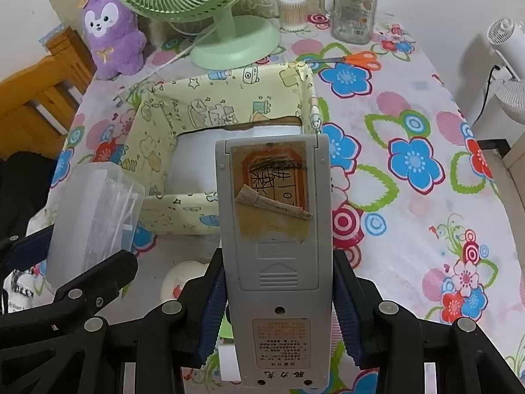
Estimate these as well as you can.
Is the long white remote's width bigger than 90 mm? No
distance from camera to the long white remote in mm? 98 mm
